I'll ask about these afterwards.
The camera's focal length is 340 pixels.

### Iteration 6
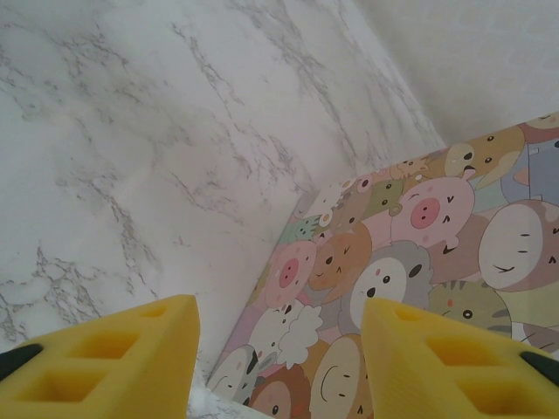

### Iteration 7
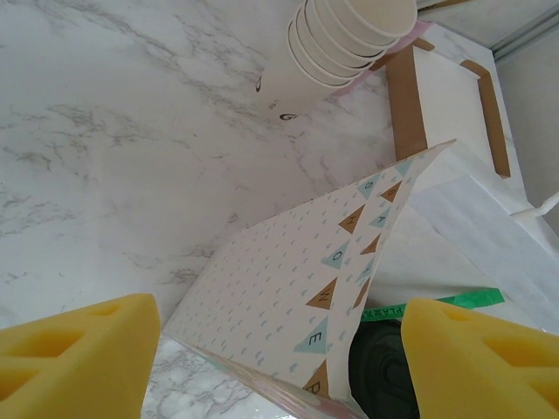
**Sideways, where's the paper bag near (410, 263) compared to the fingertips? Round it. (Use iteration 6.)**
Right: 8 cm

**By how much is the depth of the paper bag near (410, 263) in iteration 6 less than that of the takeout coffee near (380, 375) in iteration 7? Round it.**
4 cm

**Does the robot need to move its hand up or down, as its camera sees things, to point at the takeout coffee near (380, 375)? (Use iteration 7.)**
Down

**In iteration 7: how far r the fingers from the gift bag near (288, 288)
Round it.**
7 cm

